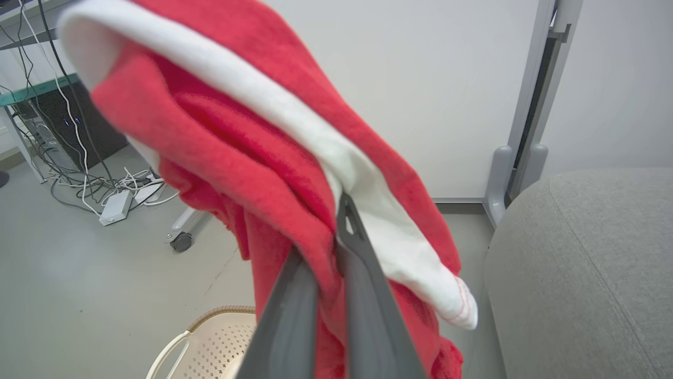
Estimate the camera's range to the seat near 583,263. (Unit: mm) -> 252 millimeters.
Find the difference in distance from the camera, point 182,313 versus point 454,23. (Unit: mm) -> 147 millimeters.
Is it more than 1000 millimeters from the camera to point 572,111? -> No.
